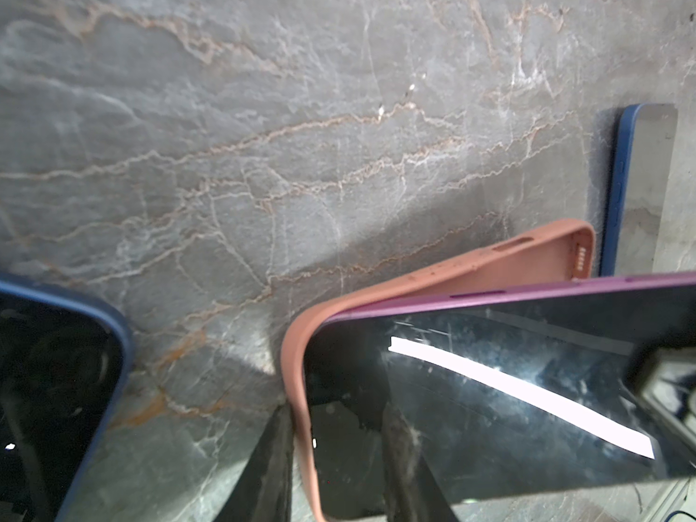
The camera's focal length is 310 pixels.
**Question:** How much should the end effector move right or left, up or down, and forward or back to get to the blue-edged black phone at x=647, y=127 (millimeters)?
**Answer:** right by 192 mm / up by 59 mm / forward by 137 mm

